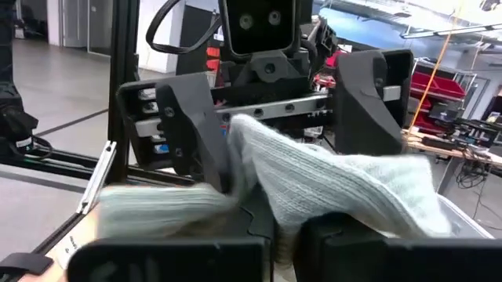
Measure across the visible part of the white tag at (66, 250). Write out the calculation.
Real size: about 3.8 cm
Edge pixels: (59, 262), (73, 240)
Apparent size = sqrt((73 - 59)^2 + (262 - 240)^2) = 26 px
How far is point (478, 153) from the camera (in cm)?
234.8
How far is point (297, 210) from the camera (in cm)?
6.9
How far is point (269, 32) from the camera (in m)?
0.17
